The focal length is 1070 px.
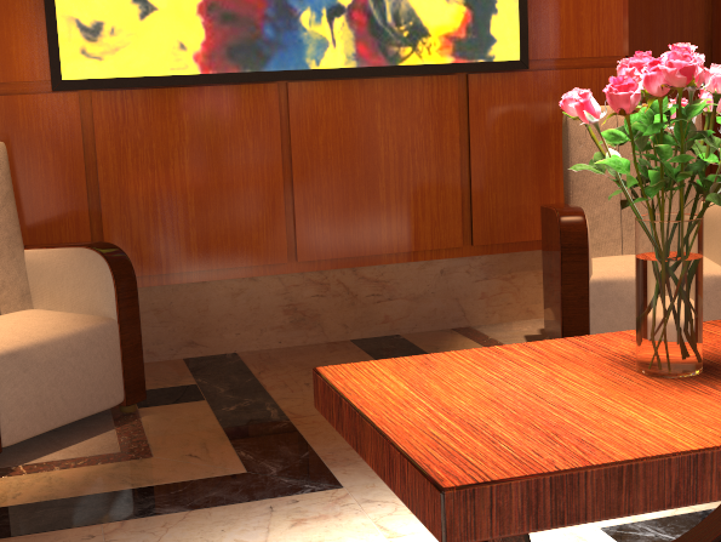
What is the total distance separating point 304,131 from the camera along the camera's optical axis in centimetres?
448

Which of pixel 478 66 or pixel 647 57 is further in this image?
pixel 478 66

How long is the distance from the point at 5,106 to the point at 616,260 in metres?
2.43

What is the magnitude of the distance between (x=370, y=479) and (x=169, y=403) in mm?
1110

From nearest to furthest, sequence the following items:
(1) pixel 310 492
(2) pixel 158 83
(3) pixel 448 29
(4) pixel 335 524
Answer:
(4) pixel 335 524, (1) pixel 310 492, (2) pixel 158 83, (3) pixel 448 29

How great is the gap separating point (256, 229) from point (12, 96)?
1096mm

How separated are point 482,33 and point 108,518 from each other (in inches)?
106

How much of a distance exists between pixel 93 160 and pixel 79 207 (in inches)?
7.8

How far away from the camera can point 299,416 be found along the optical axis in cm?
363

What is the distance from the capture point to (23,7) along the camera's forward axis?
4.09m

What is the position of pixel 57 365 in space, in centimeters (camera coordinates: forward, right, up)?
(340, -96, -30)

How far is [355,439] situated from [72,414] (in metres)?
1.86

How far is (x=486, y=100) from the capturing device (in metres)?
4.68

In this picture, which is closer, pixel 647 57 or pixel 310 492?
pixel 647 57

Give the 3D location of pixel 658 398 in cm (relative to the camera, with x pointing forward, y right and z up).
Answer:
(184, 51, -22)

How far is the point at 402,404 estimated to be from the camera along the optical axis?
187cm

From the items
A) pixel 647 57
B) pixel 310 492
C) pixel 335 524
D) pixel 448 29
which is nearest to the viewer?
pixel 647 57

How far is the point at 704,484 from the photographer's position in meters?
1.59

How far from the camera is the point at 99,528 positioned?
2.75m

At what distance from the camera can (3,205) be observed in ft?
12.3

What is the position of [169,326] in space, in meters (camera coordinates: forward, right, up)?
(4.47, -0.80, -0.23)

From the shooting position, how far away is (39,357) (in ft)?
11.0

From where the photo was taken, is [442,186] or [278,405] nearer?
[278,405]
